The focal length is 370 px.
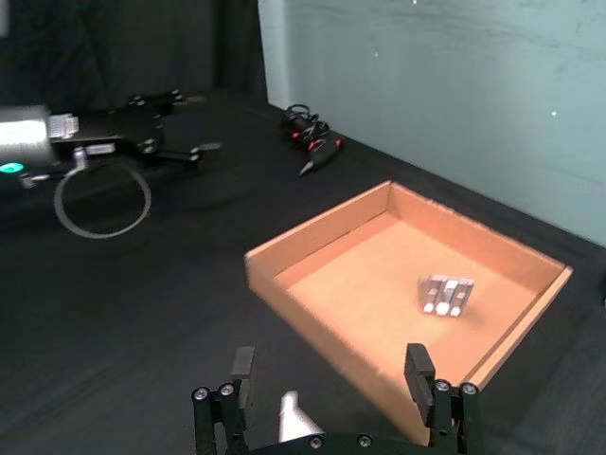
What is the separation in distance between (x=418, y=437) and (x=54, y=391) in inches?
10.17

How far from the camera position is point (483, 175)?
2.507 ft

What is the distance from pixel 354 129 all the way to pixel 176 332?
2.642ft

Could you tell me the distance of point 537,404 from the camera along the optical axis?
0.265m

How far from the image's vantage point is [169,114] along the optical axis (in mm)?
408

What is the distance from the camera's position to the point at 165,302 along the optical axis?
337mm

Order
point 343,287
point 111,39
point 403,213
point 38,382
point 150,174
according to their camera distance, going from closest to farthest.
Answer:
1. point 38,382
2. point 343,287
3. point 403,213
4. point 150,174
5. point 111,39

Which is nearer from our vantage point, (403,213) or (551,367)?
(551,367)

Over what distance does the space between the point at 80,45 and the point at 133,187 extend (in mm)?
454

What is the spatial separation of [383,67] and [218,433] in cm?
82.2

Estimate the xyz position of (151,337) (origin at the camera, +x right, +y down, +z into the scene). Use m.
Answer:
(-0.124, 0.090, 0.306)

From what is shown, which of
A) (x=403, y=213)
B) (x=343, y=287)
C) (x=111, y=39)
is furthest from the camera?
(x=111, y=39)

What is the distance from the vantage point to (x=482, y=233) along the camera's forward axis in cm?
36.6

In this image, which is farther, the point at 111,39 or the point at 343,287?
the point at 111,39

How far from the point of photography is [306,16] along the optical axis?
969 mm

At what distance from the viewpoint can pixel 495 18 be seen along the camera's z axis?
0.635 meters

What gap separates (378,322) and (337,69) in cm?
80.4

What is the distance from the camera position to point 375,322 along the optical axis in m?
0.318

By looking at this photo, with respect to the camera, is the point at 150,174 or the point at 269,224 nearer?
the point at 269,224

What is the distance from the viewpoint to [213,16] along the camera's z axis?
2.785ft

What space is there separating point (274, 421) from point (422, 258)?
219 millimetres

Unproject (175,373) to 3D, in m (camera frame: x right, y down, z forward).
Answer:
(-0.096, 0.110, 0.282)

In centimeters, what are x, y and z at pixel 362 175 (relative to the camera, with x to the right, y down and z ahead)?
(8.4, -7.4, 52.6)
